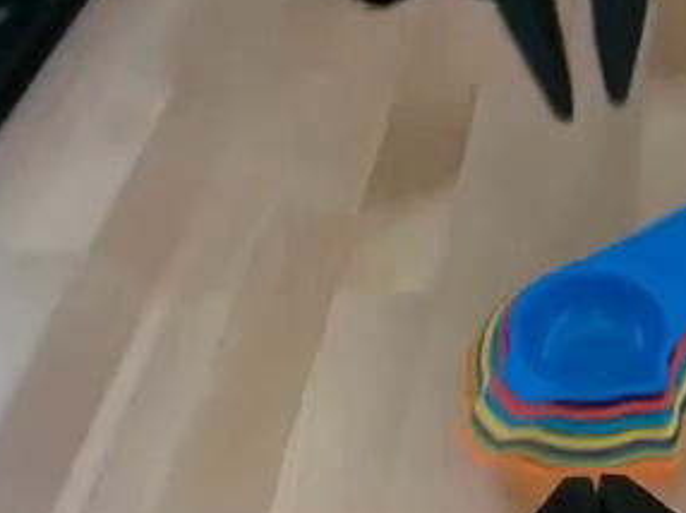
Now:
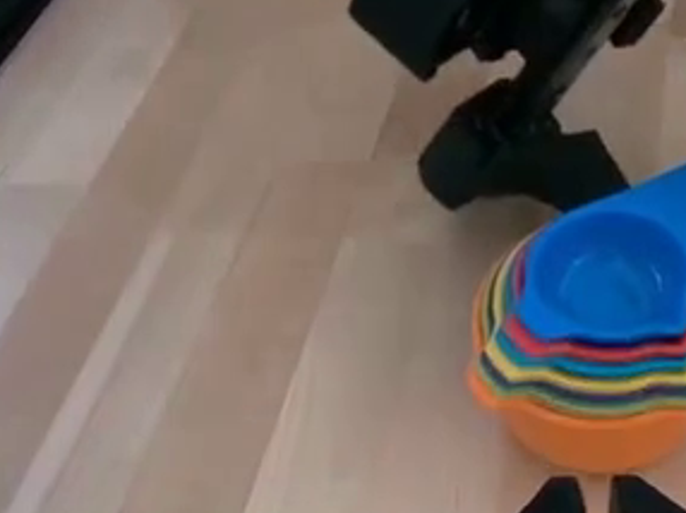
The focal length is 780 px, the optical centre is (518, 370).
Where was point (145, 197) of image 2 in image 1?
[142, 261]
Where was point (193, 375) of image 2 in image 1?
[195, 438]
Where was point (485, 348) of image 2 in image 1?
[475, 408]
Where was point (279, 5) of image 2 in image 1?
[265, 62]
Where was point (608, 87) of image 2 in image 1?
[587, 132]
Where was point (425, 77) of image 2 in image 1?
moved
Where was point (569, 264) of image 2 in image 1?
[551, 327]
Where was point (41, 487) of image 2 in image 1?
out of view
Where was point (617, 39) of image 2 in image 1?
moved
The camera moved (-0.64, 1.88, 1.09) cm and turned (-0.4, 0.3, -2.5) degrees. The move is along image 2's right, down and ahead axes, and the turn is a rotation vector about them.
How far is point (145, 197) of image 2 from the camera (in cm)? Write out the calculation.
In image 1: (142, 261)
Lens distortion: small
Corrected for the turn = (142, 261) rotated by (0.4, -0.3, 2.5) degrees = (142, 239)
Parallax in y = 239 - 197 = 42 px
Pixels from centre = 239 - 370 = -131 px
Depth = (focal length · move down - pixels from centre · move ahead) / parallax = (780 · 1.88 - (-131) · 1.09) / 42 = (1466.4 - (-142.79)) / 42 = 1609.19 / 42 = 38.3 cm
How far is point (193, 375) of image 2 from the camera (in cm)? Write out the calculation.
In image 1: (195, 438)
Lens distortion: small
Corrected for the turn = (195, 438) rotated by (0.4, -0.3, 2.5) degrees = (188, 418)
Parallax in y = 418 - 375 = 43 px
Pixels from centre = 418 - 370 = 48 px
Depth = (focal length · move down - pixels from centre · move ahead) / parallax = (780 · 1.88 - 48 · 1.09) / 43 = (1466.4 - 52.32) / 43 = 1414.08 / 43 = 32.9 cm
